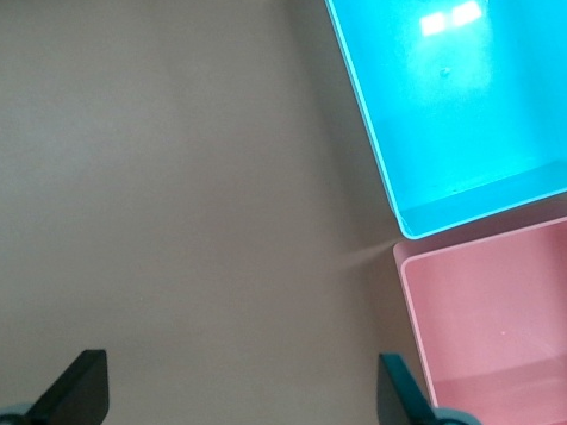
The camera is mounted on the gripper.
The vector from the pink bin @ (523,314) to the blue bin @ (471,63) has a length of 32.7 cm.
The estimated depth of the blue bin @ (471,63) from the camera is 55.5 cm.
The distance from the camera to the pink bin @ (523,314) is 60.1 cm.
The distance from the spot at (207,1) to the spot at (87,73) is 17.7 cm.
The distance between the lens and the spot at (156,33) is 56.3 cm.
Along the camera's viewing axis, the spot at (120,136) is 58.5 cm out.
The vector from the spot at (156,33) to the spot at (120,136) has a length of 13.6 cm.
The distance between the camera and the spot at (521,362) comes out to 61.2 cm.
